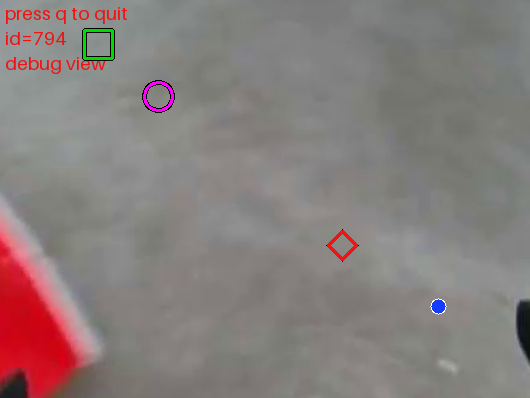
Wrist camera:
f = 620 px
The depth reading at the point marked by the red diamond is 26.8 cm.
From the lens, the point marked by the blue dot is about 28.5 cm away.
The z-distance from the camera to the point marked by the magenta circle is 24.5 cm.
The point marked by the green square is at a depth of 23.8 cm.
